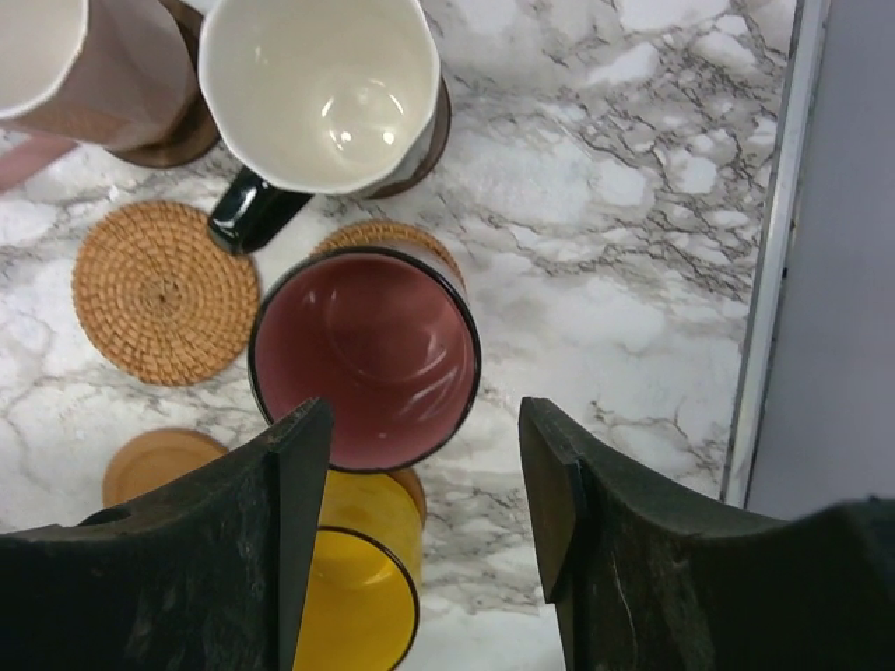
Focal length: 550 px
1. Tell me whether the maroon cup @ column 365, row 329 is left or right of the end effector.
left
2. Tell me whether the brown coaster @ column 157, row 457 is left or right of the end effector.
left
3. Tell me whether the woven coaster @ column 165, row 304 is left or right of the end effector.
left
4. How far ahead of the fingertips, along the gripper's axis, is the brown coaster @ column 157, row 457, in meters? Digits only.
0.079
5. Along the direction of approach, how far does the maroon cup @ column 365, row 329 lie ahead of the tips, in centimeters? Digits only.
12.2
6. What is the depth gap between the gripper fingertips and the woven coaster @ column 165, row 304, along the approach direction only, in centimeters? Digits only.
13.9
